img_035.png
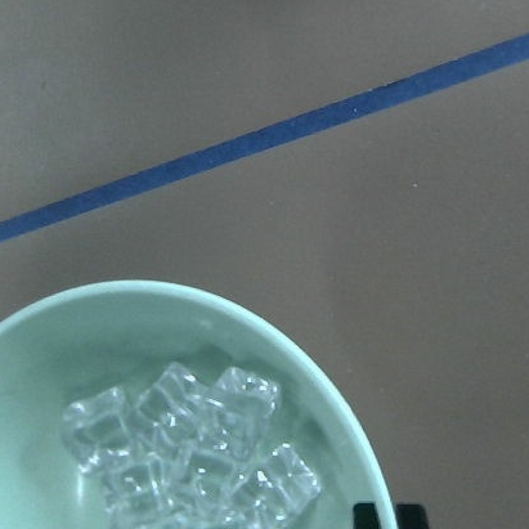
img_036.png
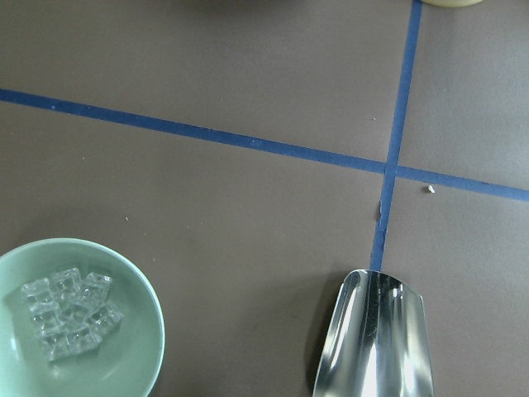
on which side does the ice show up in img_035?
left
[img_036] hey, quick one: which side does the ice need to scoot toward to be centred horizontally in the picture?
right
